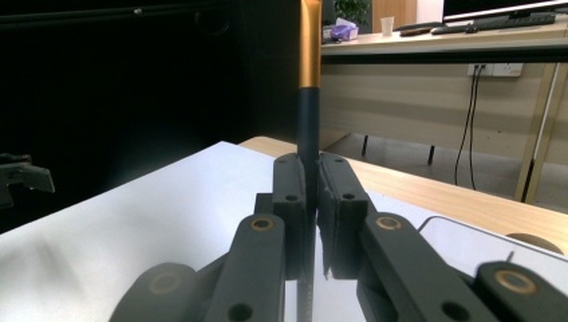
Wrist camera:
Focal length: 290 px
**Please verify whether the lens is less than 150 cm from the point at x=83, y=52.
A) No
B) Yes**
B

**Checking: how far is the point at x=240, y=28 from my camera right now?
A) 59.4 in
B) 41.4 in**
A

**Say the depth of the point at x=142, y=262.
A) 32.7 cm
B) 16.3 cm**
A

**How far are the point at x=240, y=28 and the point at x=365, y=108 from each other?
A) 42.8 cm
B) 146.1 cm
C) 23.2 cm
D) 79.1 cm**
D

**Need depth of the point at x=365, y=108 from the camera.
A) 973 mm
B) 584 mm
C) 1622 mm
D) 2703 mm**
C

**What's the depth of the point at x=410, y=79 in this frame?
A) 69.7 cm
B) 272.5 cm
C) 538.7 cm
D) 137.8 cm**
D

